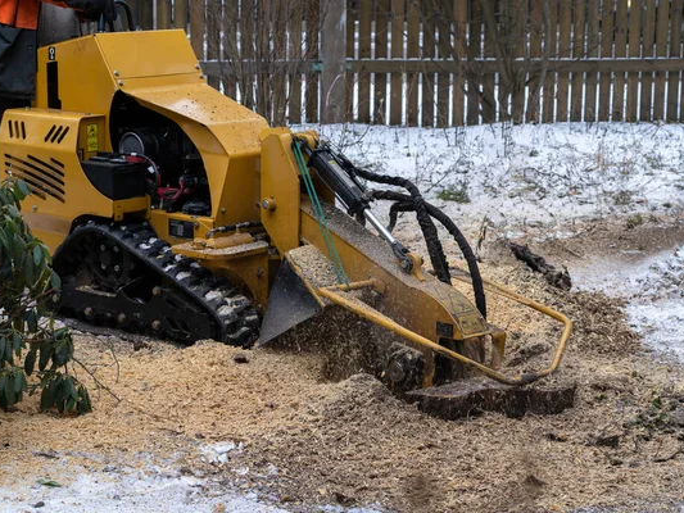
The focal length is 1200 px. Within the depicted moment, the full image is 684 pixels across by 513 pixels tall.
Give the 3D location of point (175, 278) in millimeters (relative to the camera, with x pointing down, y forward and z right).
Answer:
(126, 6702, -934)

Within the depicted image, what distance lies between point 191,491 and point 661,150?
8.21 metres

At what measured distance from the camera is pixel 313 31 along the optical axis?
11.8 meters

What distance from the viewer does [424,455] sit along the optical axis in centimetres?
508

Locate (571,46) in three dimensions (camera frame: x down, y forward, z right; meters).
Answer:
(-2.35, 13.45, 2.58)

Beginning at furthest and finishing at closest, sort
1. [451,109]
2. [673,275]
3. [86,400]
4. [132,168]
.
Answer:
[451,109]
[673,275]
[132,168]
[86,400]

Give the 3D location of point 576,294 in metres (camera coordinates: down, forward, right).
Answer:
(0.25, 7.90, 1.55)

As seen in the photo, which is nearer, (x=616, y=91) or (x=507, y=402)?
(x=507, y=402)

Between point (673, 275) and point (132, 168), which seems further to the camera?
point (673, 275)

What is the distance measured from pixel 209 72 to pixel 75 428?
299 inches

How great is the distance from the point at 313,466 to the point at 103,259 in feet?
9.14

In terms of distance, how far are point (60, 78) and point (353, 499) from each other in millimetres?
3783

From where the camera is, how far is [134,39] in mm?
7231

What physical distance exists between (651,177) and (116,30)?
17.1 feet

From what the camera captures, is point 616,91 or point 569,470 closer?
point 569,470

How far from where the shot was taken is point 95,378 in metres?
5.84

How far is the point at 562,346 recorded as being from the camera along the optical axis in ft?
19.2

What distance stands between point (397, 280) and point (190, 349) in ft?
4.03

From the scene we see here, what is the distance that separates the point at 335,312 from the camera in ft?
20.5

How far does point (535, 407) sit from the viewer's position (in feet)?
18.4

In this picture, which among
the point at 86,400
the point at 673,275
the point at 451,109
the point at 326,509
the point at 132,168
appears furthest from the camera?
the point at 451,109

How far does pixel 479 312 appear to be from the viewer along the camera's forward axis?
19.5 ft

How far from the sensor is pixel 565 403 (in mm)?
5682
